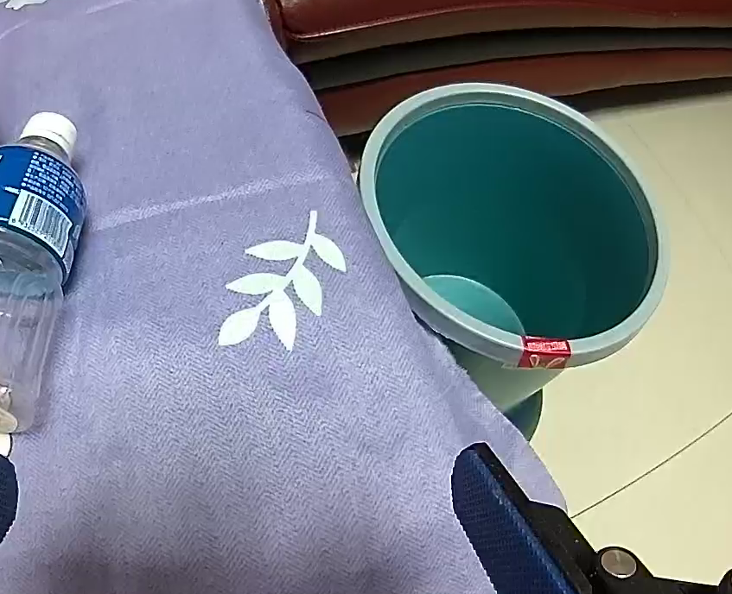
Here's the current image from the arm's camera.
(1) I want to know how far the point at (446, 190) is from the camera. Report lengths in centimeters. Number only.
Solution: 48.7
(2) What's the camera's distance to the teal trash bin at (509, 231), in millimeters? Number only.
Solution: 522
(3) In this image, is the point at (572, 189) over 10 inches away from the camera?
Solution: Yes
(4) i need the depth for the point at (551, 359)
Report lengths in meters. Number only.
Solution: 0.296
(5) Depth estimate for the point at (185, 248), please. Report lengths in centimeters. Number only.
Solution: 23.8
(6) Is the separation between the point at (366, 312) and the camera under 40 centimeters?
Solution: Yes
